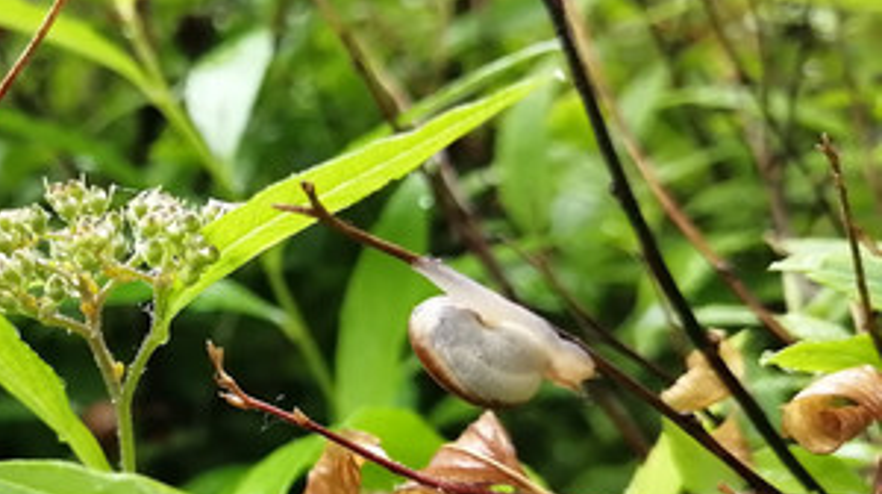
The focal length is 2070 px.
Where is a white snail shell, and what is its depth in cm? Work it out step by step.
Pixel: (489, 342)
Edges: (416, 310), (580, 383)
Apparent size = √((580 - 416)² + (383 - 310)²) = 180 px
Physical size ≈ 1.6 cm
Distance = focal length · physical size / apparent size = 2070 · 1.6 / 180 = 18.4 cm
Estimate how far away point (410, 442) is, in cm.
24.0
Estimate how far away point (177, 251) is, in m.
0.200
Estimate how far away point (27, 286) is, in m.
0.201
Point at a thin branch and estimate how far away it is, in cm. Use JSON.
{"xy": [477, 489], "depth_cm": 19.2}
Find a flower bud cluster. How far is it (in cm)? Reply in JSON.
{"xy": [89, 248], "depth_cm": 20.1}
